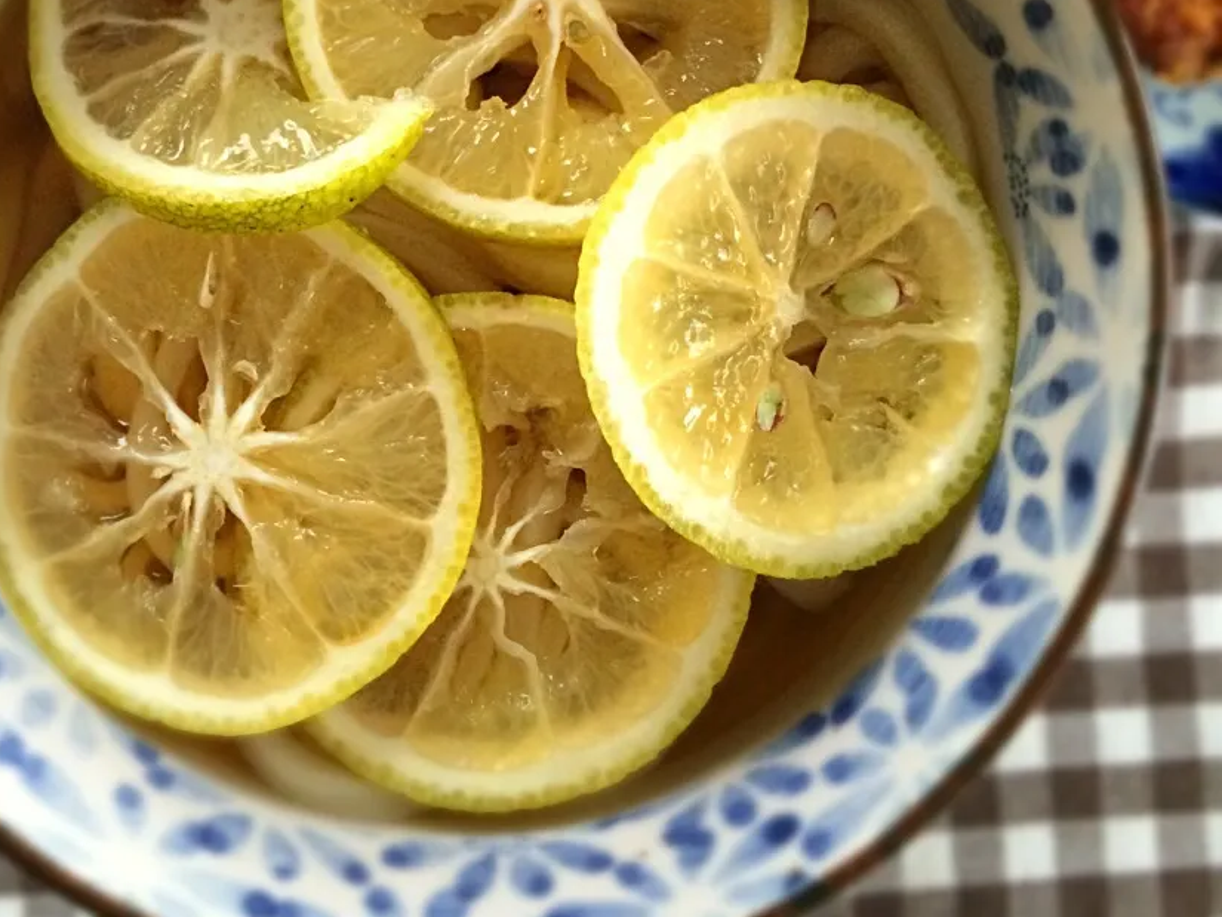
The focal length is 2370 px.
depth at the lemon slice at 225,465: 0.257 m
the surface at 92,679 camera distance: 0.253 m
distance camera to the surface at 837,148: 0.251 m
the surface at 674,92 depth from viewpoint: 0.260 m
